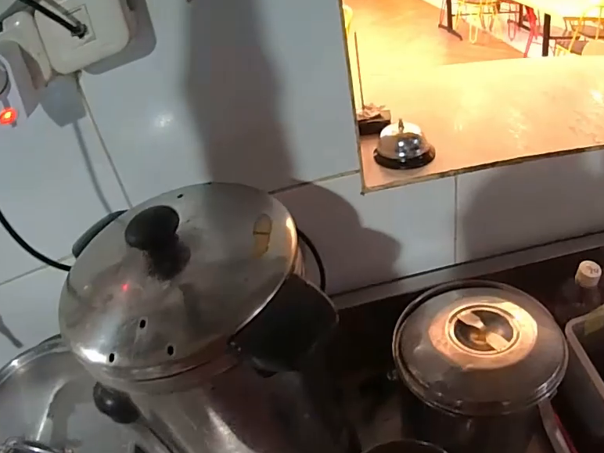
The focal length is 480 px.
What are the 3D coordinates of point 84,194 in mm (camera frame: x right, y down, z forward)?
(-257, -47, 529)

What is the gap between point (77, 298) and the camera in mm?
413

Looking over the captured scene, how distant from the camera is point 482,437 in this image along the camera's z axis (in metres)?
0.54

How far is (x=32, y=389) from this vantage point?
0.53 meters

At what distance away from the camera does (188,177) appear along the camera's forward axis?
552 millimetres

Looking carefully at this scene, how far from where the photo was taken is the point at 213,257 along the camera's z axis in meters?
0.49

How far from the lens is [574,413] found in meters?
0.55

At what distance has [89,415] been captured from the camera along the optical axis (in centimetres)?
49.7

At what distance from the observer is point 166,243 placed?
369mm

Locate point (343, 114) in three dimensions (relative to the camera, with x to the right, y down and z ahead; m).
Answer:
(0.043, -0.126, 0.532)

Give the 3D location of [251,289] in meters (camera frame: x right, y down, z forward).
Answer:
(-0.038, 0.046, 0.359)

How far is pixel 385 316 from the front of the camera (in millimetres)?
754
